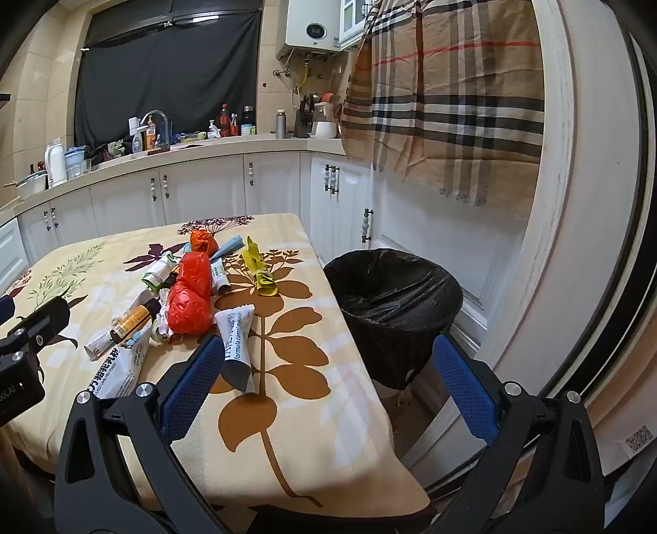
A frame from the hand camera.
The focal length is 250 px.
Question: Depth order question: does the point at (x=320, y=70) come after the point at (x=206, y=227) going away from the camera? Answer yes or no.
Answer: Yes.

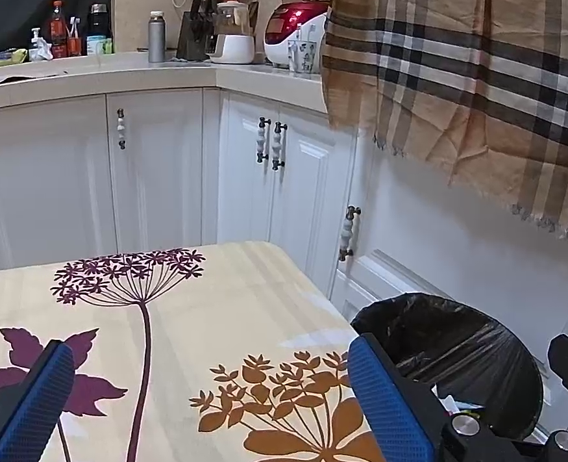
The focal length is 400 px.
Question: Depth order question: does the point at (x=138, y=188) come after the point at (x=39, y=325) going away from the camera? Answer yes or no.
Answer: Yes.

